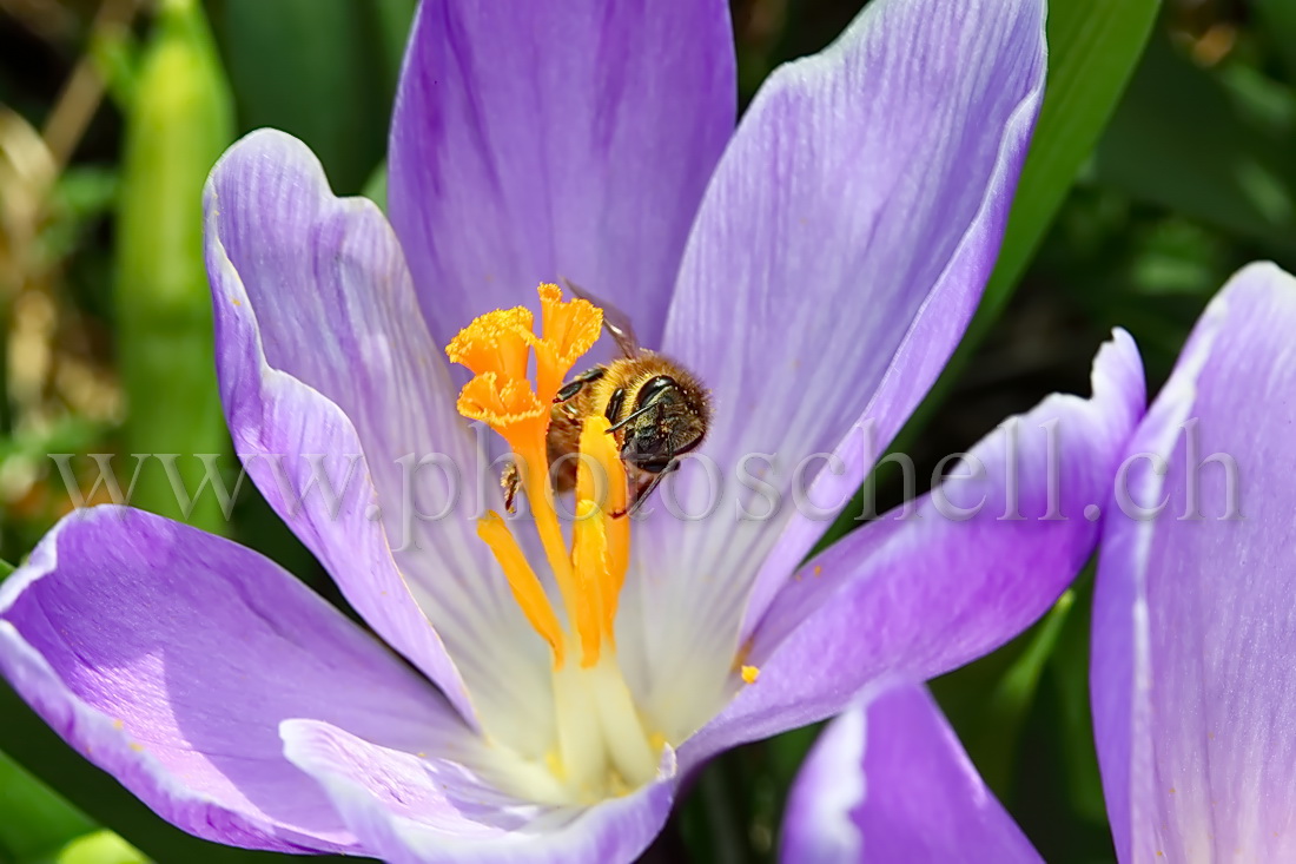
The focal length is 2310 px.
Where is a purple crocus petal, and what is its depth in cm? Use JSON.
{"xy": [346, 407], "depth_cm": 10.0}
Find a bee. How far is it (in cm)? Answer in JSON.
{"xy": [632, 411], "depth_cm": 10.0}
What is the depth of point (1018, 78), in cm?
9.3
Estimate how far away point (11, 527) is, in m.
0.134
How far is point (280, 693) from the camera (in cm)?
9.5
